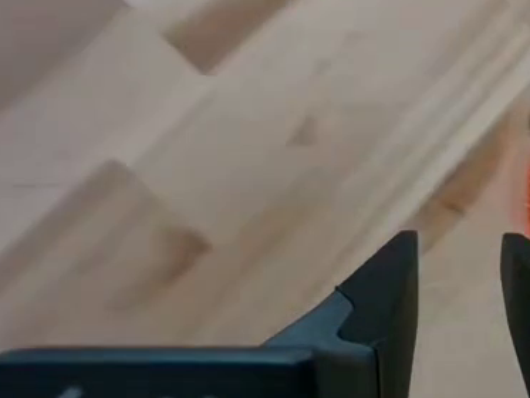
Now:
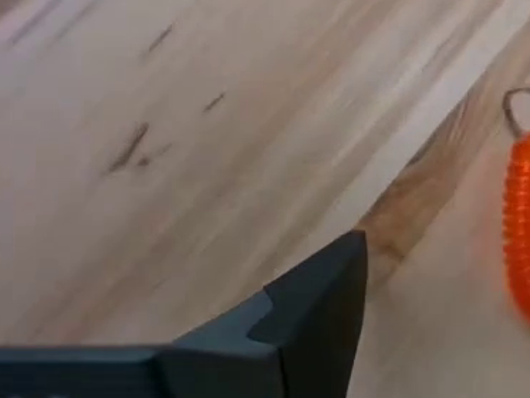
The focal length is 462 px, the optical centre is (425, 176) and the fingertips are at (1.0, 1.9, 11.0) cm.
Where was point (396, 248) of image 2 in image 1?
[458, 207]
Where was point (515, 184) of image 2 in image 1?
out of view
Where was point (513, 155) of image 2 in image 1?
out of view
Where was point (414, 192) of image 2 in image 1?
[471, 170]
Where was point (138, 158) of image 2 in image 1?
[308, 137]
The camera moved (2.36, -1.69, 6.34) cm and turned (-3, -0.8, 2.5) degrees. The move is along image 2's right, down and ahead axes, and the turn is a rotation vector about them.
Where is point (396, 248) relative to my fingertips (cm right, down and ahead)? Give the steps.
Match in image 1: (458, 207)
Lens distortion: small
With the camera's turn undone = (458, 207) rotated by (3, 0.8, -2.5) degrees = (465, 181)
Parallax in x = 465 − 396 = 69 px
Pixels from centre = 465 − 425 = 40 px
Depth = (focal length × move right − pixels from centre × move ahead) / parallax = (462 × 2.36 − 40 × 6.34) / 69 = (1090.32 − 253.6) / 69 = 836.72 / 69 = 12.1 cm
Right of the camera = (x − centre x) × depth / focal length = (396 − 425) × 12.1 / 462 = -0.8 cm
Down from the camera = (y − centre y) × depth / focal length = (248 − 176) × 12.1 / 462 = 1.9 cm
Offset = (right, down, depth) − fingertips = (-0.8, 1.9, 12.1) − (1.0, 1.9, 11.0) = (-1.8, 0.0, 1.1) cm
Between the fingers? maybe
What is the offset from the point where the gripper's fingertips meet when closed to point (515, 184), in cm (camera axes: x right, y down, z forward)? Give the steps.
Match in image 1: out of view, so can't triangulate
Estimated depth ≈ 11.9 cm
Right of the camera = (x − centre x) × depth / focal length = (515 − 425) × 11.9 / 462 = 2.3 cm
Down from the camera = (y − centre y) × depth / focal length = (184 − 176) × 11.9 / 462 = 0.2 cm
Offset = (right, down, depth) − fingertips = (2.3, 0.2, 11.9) − (1.0, 1.9, 11.0) = (1.3, -1.7, 0.9) cm
Between the fingers? maybe
